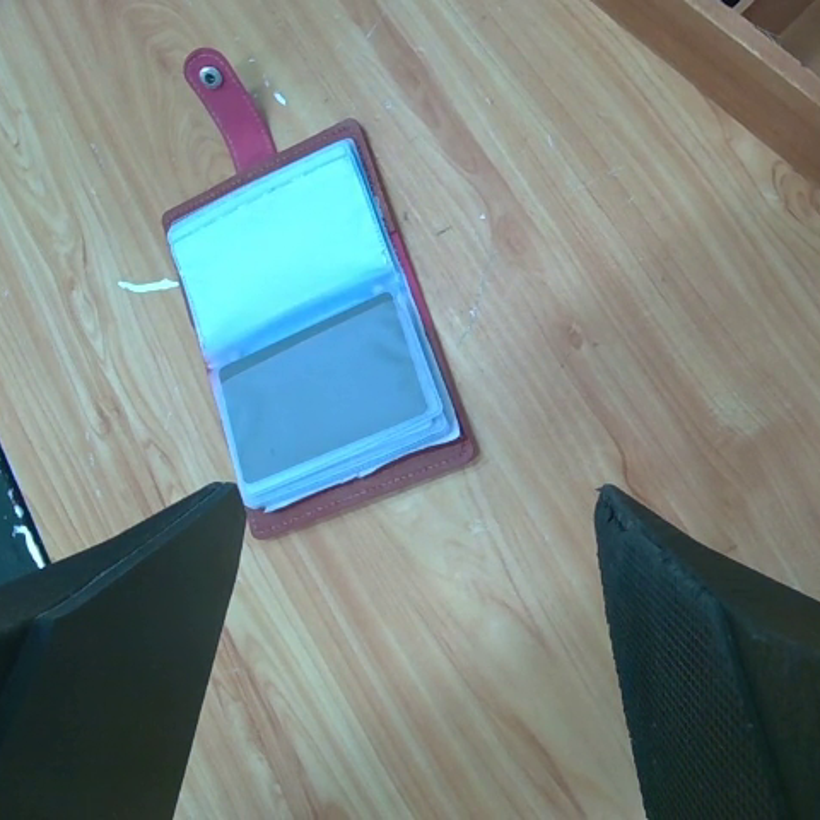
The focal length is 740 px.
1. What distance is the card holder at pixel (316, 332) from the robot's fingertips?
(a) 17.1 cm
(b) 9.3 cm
a
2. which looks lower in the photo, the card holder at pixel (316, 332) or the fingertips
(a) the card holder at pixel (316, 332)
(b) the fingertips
b
